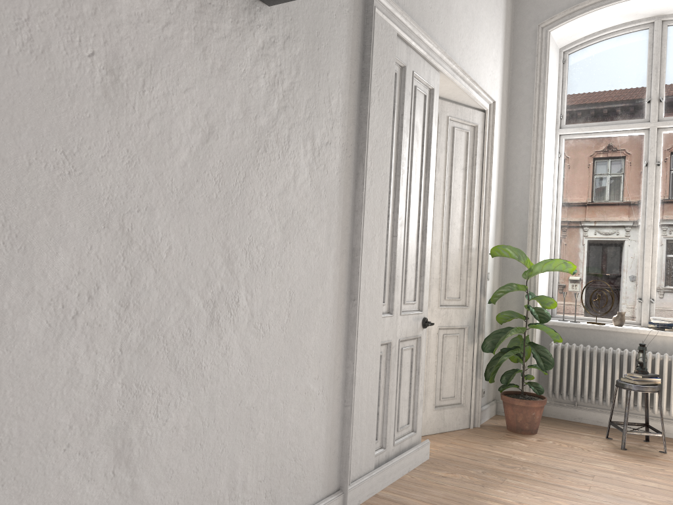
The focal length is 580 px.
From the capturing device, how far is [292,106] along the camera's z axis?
106 inches

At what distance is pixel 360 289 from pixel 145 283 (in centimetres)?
151

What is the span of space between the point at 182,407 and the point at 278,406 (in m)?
0.61

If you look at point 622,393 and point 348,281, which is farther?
point 622,393

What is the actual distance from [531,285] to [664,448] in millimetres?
1744

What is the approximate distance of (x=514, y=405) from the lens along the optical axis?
5.02 meters

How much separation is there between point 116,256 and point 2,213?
0.39 meters

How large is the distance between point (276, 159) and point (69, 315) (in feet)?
3.84

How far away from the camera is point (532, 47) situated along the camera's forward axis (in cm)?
571

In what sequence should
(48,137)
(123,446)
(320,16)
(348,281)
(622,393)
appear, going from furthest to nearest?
(622,393), (348,281), (320,16), (123,446), (48,137)

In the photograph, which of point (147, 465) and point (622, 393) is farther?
point (622, 393)

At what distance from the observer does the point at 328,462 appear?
3075 millimetres

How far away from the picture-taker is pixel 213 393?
2303 millimetres

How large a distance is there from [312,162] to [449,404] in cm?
297

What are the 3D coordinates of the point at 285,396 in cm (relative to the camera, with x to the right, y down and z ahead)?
(-24, 65, 272)

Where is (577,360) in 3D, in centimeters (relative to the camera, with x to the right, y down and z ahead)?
(233, 99, 563)

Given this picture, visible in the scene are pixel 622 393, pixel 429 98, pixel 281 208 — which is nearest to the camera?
pixel 281 208

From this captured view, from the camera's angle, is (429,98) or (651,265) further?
(651,265)

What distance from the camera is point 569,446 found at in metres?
4.75

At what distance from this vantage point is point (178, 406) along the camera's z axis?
215 cm

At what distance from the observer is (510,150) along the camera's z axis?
227 inches

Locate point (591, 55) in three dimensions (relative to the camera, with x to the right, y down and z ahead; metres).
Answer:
(2.59, -2.04, 5.90)

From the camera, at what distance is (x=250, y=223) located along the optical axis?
2461mm
